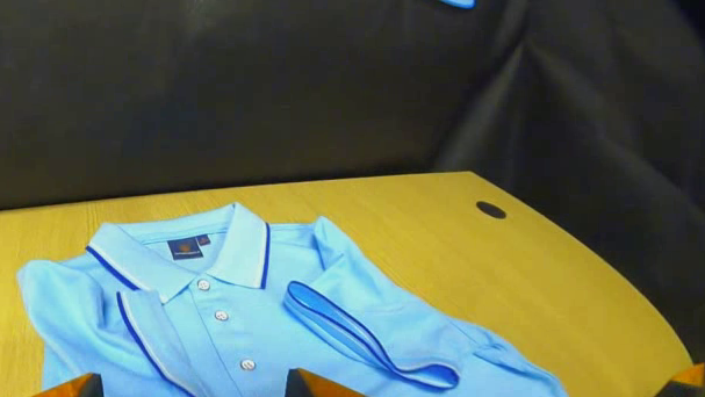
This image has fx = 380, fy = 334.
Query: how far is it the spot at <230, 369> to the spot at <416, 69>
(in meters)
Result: Around 0.484m.
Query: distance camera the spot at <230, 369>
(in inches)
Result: Around 7.3in.
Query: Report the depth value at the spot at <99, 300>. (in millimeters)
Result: It's about 185mm away.
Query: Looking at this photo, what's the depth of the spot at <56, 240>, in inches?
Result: About 9.7in from the camera.
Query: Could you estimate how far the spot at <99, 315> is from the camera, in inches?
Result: 7.0in, roughly.
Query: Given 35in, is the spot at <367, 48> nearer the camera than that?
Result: Yes.
